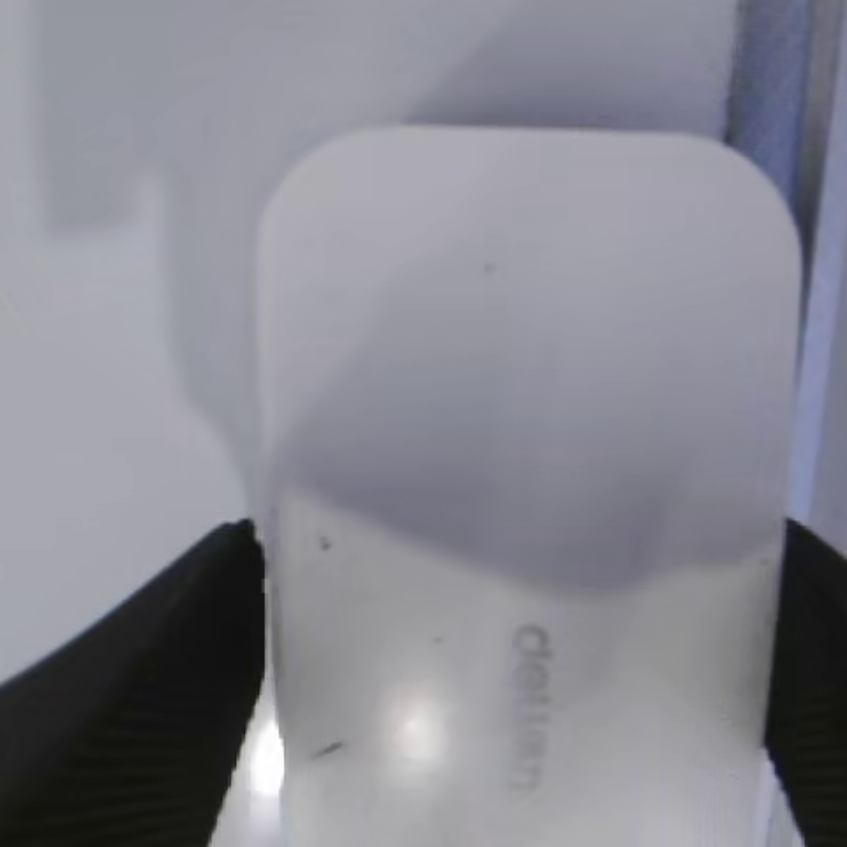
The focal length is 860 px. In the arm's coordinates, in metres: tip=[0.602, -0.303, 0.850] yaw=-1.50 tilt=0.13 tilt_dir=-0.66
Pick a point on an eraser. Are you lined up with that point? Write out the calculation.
Eraser: pixel (523, 406)
Spot straight below the gripper: (500, 573)
Gap right in the image ≈ 0.001 m
Gap up in the image ≈ 0.028 m
Image right, in the arm's axes = (cos(yaw), sin(yaw)) = (cos(-1.50), sin(-1.50)) = (0.071, -0.997)
Image up, in the arm's axes = (-sin(yaw), cos(yaw)) = (0.997, 0.071)
Move = gap right * image right + gap up * image up = 0.001 * (0.071, -0.997) + 0.028 * (0.997, 0.071) = (0.028, 0.001) m
New position = tip + move = (0.602, -0.303) + (0.028, 0.001) = (0.630, -0.302) m
Length of the move = sqrt(0.028^2 + 0.001^2) = 0.028 m
Lined up (within 0.02 m)? 0.028 >= 0.02, so no
